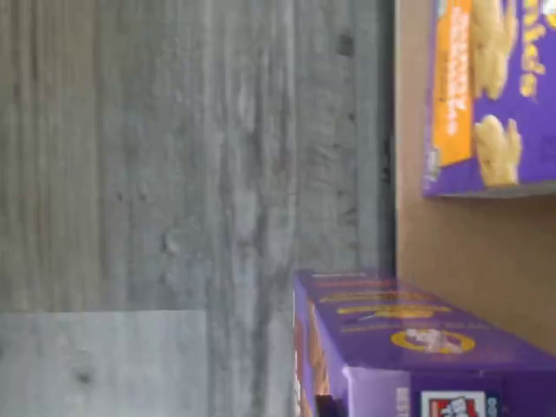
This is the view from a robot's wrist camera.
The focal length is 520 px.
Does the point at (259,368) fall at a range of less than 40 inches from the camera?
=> yes
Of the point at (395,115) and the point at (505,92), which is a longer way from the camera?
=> the point at (395,115)
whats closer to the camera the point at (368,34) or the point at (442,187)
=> the point at (442,187)
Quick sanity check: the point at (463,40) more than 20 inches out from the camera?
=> no
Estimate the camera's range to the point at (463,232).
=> 14.0 inches
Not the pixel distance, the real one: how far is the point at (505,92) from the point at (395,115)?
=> 5.2 inches
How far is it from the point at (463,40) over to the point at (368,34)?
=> 6.0 inches
